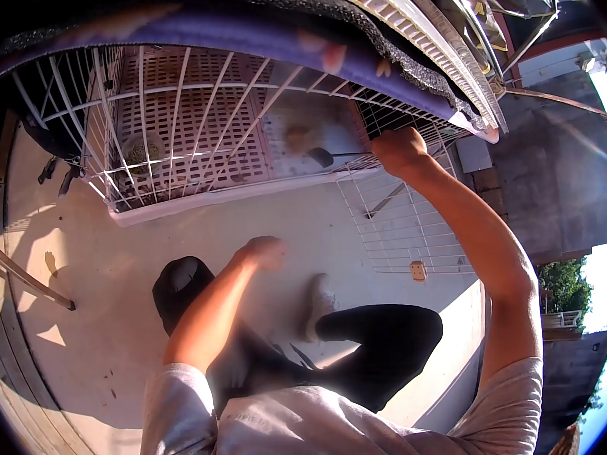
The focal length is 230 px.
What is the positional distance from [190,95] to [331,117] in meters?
0.56

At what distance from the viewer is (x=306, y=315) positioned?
33.63 inches

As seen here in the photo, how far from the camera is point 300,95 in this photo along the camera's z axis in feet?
2.66

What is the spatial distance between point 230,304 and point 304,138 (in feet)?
2.08

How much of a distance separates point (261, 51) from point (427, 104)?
0.21 metres

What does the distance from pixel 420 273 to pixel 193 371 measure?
2.263 ft

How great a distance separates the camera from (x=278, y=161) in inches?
29.07

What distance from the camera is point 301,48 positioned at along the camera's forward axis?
0.09m

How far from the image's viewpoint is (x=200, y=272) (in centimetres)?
40.6

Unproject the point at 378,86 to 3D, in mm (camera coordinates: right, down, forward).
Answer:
(54, -104, 143)

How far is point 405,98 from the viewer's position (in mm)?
173

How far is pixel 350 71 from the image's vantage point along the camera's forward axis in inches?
4.64

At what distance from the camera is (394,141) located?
0.33m

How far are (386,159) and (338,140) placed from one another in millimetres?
592

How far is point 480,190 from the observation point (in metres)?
2.29

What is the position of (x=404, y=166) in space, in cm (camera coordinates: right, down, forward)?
(15.1, -9.1, 31.8)

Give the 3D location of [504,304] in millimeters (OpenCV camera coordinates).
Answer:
(255, 99, 202)
